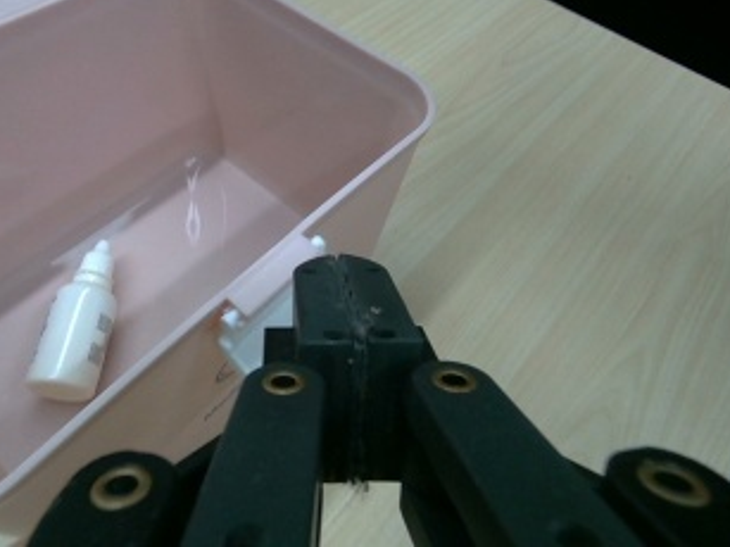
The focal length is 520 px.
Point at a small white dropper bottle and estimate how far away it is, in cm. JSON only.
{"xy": [72, 329], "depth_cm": 23.9}
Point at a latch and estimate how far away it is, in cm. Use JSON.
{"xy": [248, 331], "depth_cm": 14.2}
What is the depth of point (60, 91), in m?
0.252
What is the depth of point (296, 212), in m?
0.328
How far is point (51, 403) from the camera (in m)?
0.250
